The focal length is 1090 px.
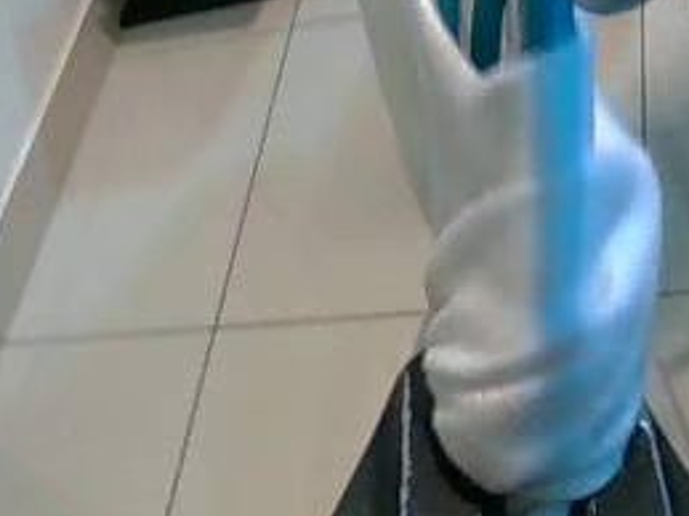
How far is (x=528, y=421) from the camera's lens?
75mm

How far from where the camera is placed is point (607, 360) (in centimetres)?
7.5

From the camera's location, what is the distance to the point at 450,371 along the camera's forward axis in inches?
3.04

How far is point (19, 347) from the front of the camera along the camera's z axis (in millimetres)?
1370

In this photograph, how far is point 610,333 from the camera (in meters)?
0.075

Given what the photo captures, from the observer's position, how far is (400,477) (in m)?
0.077

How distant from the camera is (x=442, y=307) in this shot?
0.080m

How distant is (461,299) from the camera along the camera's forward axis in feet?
0.255

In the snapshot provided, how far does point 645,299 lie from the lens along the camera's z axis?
0.079 meters
